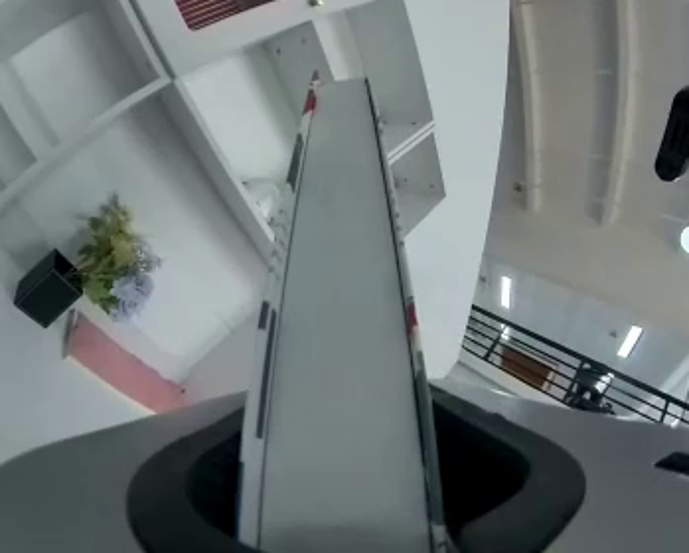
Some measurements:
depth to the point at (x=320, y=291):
3.2 in
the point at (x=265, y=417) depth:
2.6 in
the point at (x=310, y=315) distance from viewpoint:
3.1 in
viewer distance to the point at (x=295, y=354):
2.9 in
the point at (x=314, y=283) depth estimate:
3.3 in
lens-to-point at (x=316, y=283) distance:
3.3 in
